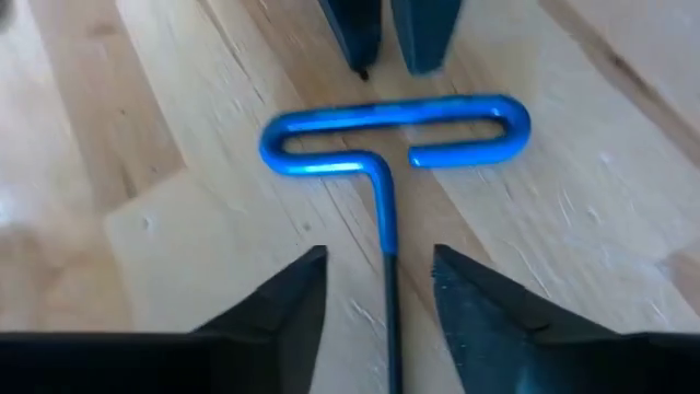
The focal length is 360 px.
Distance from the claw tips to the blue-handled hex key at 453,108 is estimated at 6.9 cm.
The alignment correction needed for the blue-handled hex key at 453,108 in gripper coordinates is 2.9 cm right and 4.2 cm up.
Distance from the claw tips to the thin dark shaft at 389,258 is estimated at 2.1 cm.
